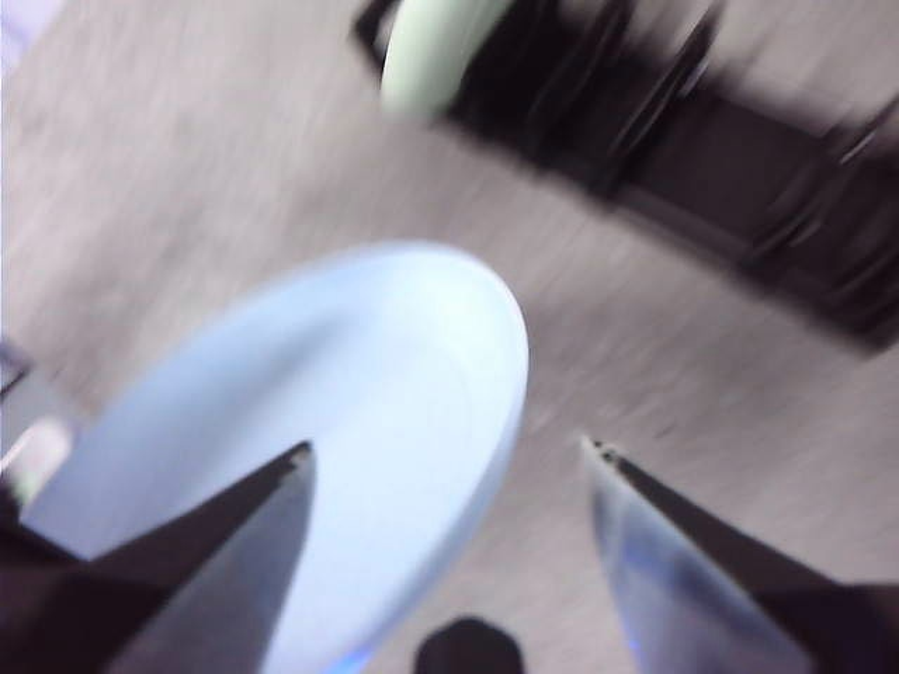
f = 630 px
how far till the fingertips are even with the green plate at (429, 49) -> Close to 0.290m.
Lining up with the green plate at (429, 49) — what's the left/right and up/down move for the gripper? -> Needs 0.018m to the left and 0.093m up to point at the green plate at (429, 49).
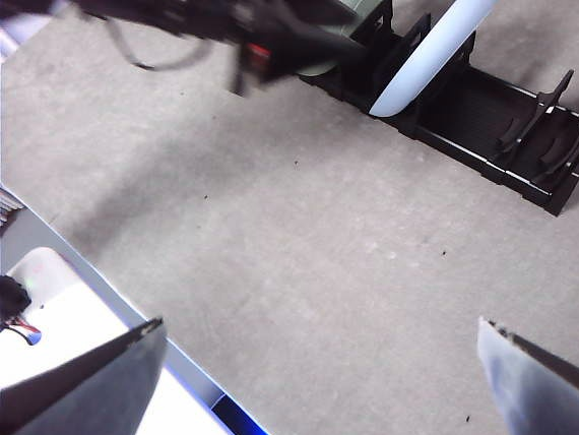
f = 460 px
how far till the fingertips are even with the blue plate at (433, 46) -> Close to 0.295m.
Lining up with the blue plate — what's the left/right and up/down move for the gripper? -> Needs 0.083m to the right and 0.086m up to point at the blue plate.
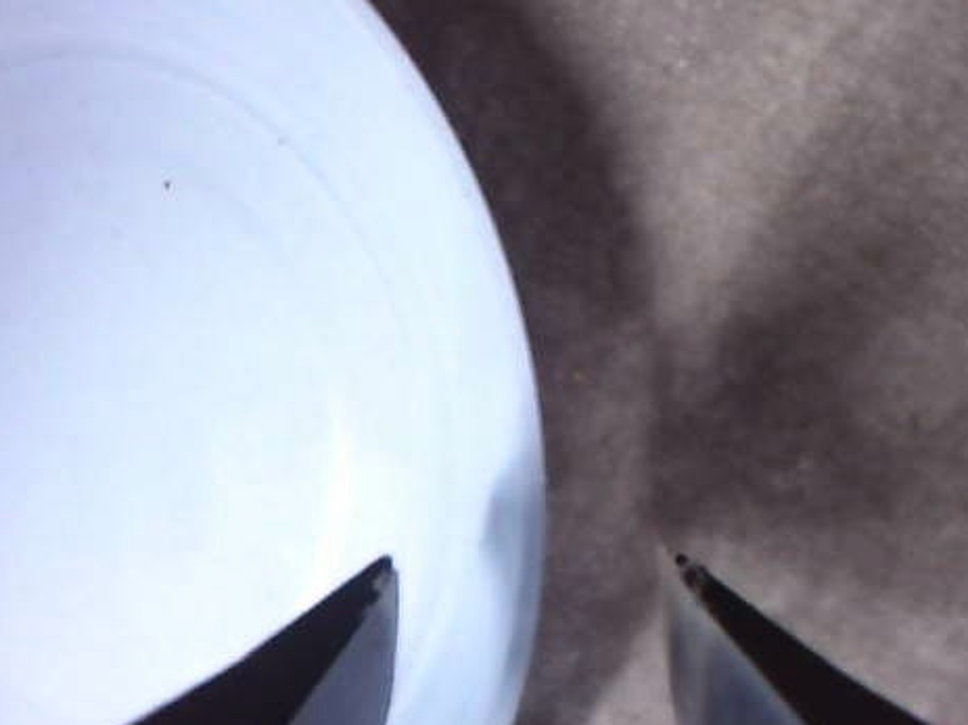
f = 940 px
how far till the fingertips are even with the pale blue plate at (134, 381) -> Close to 0.047m.
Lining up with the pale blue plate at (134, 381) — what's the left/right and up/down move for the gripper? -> Needs 0.075m to the left and 0.013m up to point at the pale blue plate at (134, 381).
